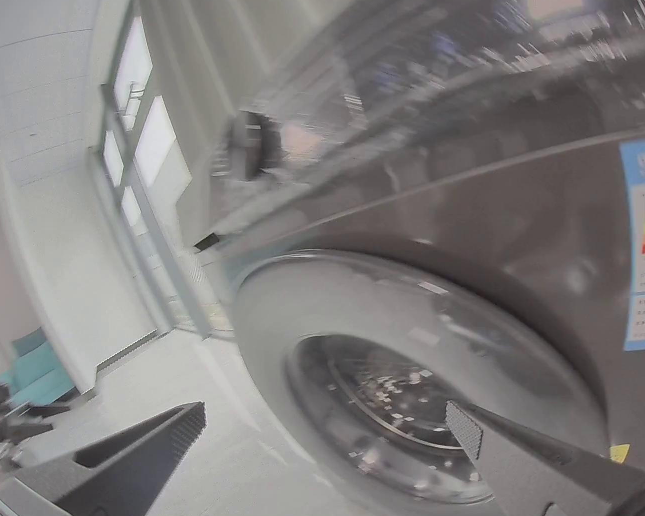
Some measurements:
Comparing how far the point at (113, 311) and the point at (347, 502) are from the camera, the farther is the point at (113, 311).
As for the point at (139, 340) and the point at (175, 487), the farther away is the point at (139, 340).
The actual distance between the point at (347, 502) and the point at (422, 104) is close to 0.851 m.
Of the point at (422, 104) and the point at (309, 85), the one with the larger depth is the point at (309, 85).
